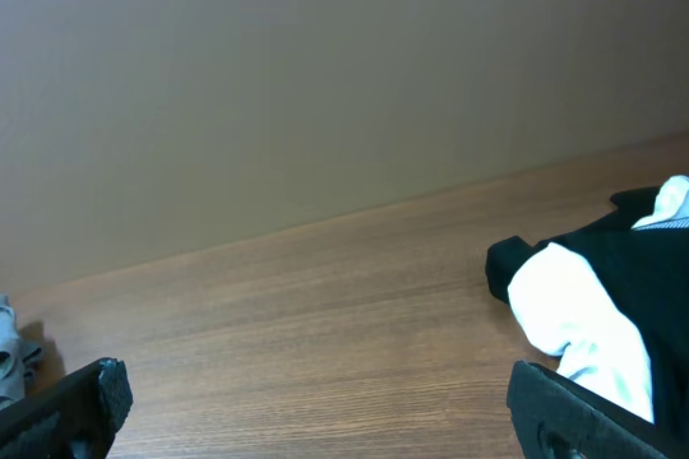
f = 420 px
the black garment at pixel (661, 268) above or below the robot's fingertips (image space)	above
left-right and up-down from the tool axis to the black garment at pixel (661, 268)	26.6 cm right; 9.1 cm down
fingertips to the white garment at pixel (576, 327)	26.1 cm
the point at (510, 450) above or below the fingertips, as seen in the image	below
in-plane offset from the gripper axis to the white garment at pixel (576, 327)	17.6 cm right; 10.9 cm down
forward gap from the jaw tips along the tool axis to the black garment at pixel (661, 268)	20.8 cm
